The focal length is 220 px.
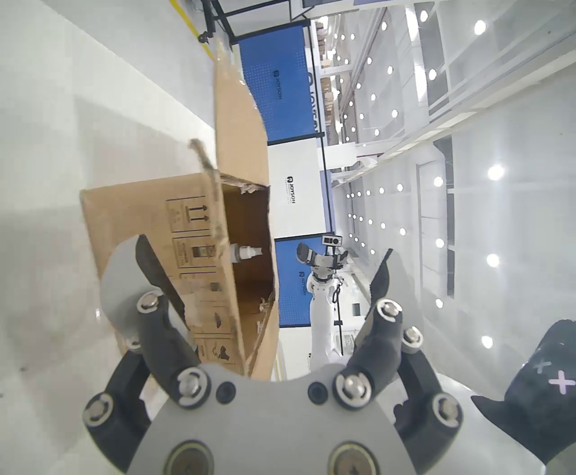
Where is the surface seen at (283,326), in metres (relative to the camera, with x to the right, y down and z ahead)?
(0.147, 1.442, 3.633)

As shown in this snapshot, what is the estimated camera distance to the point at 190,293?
226mm

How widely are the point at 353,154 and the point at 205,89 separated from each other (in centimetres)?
408.0

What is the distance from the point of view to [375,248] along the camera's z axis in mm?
6828

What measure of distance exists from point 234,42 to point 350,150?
332.6 centimetres

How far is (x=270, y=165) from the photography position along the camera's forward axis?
3138mm

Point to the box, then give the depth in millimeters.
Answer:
(148, 211), 213 millimeters

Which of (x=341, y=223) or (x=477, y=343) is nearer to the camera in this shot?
(x=477, y=343)

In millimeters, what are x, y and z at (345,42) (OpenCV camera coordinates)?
(1872, -5285, 5421)

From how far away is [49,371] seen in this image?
17.7cm

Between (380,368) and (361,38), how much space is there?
7.366m

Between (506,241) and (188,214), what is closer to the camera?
(188,214)

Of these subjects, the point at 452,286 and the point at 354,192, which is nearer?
the point at 452,286

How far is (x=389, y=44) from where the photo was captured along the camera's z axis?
4.670 m

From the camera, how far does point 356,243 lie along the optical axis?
717.4 centimetres

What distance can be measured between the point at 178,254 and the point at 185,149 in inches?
12.57

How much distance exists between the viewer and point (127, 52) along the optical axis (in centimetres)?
108.8

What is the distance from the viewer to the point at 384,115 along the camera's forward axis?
539.8 cm
